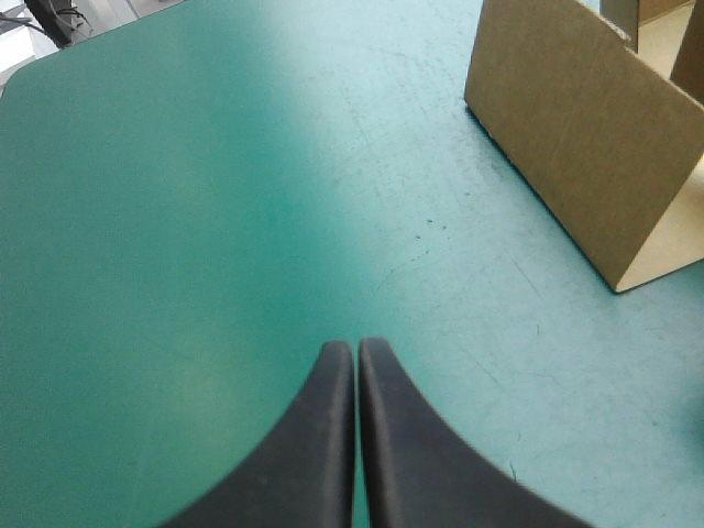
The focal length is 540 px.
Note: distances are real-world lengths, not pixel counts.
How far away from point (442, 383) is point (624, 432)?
7.8cm

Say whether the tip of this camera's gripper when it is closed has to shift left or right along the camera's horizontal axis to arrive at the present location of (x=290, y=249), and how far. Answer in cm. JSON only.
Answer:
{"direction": "left", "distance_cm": 3.7}

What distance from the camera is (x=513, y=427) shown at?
9.58 inches

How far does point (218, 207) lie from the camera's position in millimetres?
383

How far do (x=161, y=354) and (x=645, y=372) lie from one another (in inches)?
9.89

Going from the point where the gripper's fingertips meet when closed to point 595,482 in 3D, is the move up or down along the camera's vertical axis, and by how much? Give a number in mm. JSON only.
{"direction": "down", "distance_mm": 68}

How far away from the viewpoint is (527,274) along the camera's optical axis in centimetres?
28.9

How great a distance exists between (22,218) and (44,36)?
3.529 ft

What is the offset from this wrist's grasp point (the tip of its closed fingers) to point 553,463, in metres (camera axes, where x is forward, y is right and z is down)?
(0.111, 0.085, 0.064)

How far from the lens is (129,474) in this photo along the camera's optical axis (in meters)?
0.277

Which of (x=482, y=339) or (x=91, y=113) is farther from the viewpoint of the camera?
(x=91, y=113)

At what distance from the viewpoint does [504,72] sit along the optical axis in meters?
0.321

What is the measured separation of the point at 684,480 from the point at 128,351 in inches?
11.25

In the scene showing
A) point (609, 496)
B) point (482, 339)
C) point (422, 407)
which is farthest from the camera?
point (482, 339)

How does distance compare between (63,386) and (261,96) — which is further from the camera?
(261,96)

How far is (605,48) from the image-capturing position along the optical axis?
235mm

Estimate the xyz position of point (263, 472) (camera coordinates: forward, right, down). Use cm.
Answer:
(7.0, -1.1, 3.0)

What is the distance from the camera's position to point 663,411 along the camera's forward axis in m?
0.232

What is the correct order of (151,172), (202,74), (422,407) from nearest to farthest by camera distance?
(422,407) < (151,172) < (202,74)

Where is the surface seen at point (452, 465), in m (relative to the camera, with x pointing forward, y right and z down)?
(0.070, 0.013, 0.029)

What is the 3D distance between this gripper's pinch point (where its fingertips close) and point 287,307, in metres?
0.198

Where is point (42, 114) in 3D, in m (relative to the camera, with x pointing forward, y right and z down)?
(0.528, -0.293, -0.117)

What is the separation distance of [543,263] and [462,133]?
0.384 feet

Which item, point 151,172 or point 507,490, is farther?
point 151,172

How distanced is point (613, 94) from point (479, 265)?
0.355ft

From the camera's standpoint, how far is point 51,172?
0.463 metres

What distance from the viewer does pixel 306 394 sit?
3.62 inches
